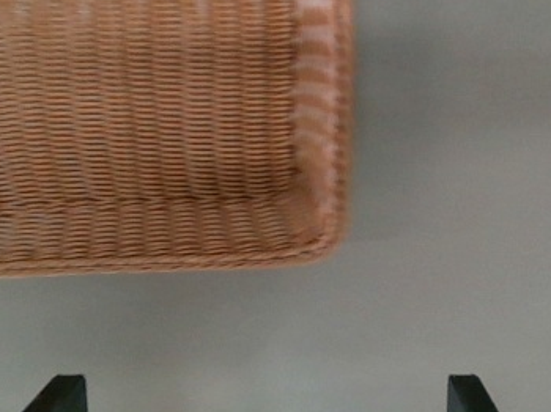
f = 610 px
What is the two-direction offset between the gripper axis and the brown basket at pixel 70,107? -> Left by 17.7 centimetres, up by 7.4 centimetres.
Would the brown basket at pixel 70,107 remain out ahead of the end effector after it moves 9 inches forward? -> Yes.
